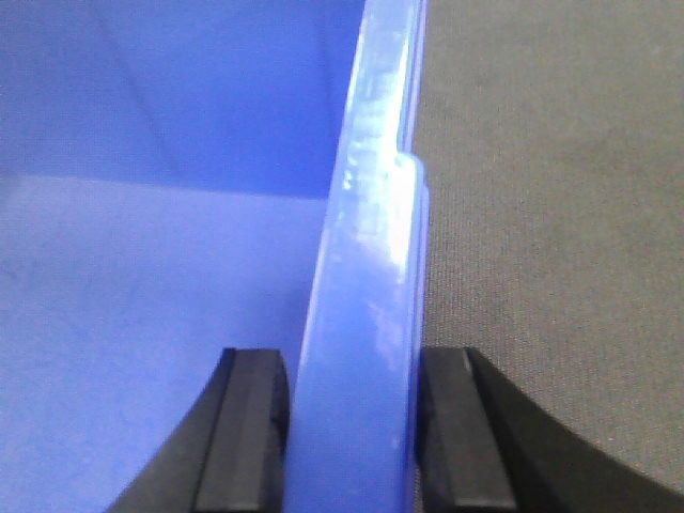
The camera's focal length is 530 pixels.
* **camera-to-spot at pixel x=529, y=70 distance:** 0.448m
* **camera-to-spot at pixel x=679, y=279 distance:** 0.340m
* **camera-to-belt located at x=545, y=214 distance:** 0.369m
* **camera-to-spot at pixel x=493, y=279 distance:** 0.343m
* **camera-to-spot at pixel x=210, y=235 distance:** 0.324m
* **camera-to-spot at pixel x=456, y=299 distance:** 0.336m
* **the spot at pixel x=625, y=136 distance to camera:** 0.406m
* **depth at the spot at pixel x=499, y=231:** 0.362m
